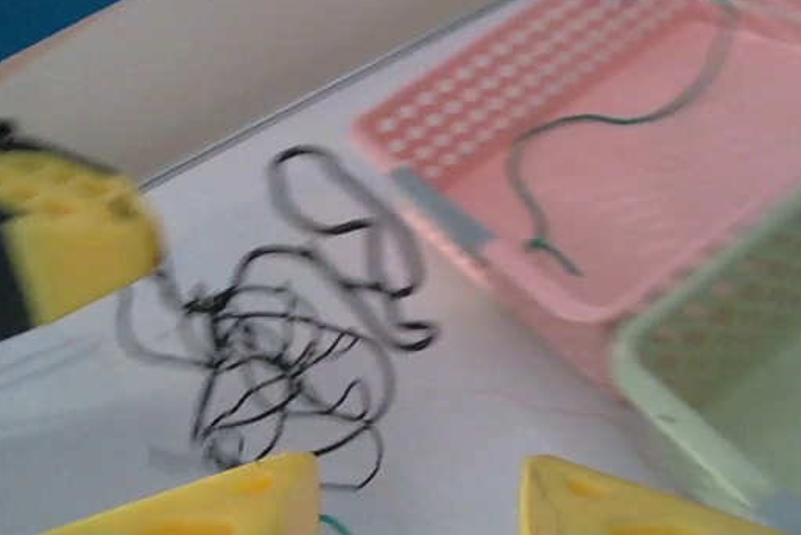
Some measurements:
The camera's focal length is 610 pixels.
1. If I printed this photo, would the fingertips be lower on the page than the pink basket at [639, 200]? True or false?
True.
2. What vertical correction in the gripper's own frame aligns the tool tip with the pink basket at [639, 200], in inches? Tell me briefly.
Move 2.1 inches down.
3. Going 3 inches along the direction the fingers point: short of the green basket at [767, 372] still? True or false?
True
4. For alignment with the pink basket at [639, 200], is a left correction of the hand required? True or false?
False
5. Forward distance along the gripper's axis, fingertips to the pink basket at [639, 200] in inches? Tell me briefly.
About 10.3 inches along the axis.
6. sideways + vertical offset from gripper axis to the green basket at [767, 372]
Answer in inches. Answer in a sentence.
It's 5.9 inches to the right and 3.4 inches down in the gripper's frame.
